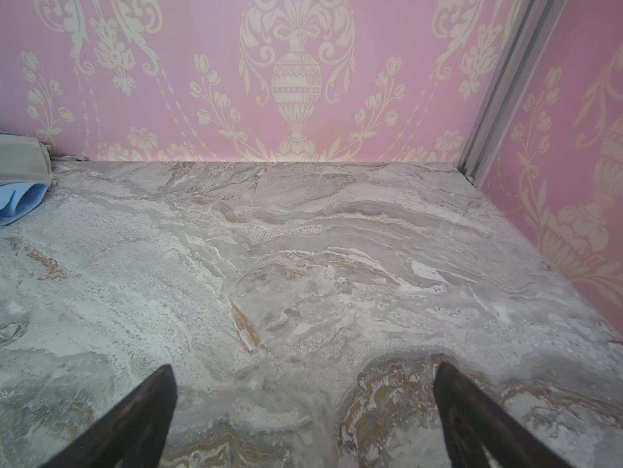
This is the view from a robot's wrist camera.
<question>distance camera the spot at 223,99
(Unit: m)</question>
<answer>The spot at 223,99 sits about 0.422m away.</answer>
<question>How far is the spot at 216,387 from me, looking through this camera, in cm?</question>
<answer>The camera is 18.8cm from the spot at 216,387.</answer>
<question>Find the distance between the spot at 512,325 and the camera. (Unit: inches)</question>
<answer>Roughly 9.3in.</answer>
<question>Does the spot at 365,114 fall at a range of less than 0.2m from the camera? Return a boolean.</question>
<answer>false</answer>
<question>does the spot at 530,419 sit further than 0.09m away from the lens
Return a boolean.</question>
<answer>true</answer>
